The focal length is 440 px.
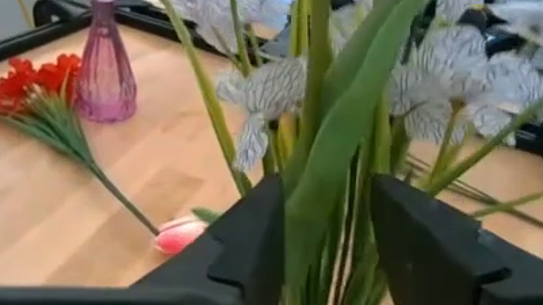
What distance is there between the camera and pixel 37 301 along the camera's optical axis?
0.037 meters

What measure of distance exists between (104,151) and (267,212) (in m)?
0.434

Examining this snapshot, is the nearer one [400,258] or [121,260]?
[400,258]

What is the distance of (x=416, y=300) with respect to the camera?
0.079m

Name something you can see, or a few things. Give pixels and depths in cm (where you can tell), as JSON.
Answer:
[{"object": "small pink vase", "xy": [104, 75], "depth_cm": 50.4}, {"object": "red spray", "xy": [16, 88], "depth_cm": 49.8}, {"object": "pale flowers", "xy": [457, 77]}, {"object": "pink tulip", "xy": [179, 233], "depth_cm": 36.5}]

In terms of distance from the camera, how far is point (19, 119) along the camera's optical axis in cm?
48.1

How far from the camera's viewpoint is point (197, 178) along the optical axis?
1.532 feet

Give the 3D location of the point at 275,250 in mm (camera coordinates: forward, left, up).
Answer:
(89, -1, -19)

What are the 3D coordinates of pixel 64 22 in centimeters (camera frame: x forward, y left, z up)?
(68.8, 32.8, 20.6)

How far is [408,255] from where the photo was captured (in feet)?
0.267

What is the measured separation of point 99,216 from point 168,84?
25.9cm

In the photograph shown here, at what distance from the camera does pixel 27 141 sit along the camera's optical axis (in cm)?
47.0

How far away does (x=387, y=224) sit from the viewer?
92 mm

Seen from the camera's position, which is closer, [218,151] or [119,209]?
[119,209]

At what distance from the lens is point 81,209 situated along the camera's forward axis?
0.408m

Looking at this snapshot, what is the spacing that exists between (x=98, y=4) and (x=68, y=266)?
266 millimetres

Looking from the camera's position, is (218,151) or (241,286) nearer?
(241,286)

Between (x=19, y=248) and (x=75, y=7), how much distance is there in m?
0.482
